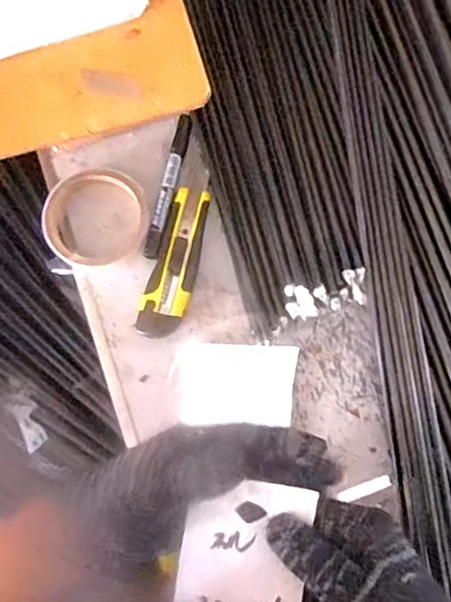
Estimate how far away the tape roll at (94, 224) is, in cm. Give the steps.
Edges: (41, 218), (147, 218)
True span across the view ≈ 9.6 cm
Apparent span = 147 - 41 = 106 px
Focal length ≈ 580 px
Depth = focal length * true span / apparent span = 580 * 9.6 / 106 = 52.5 cm
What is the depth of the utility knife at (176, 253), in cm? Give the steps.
Edges: (206, 169), (151, 337)
True span across the view ≈ 15.8 cm
Apparent span = sqrt((206 - 151)^2 + (337 - 169)^2) = 177 px
Depth = focal length * true span / apparent span = 580 * 15.8 / 177 = 51.8 cm
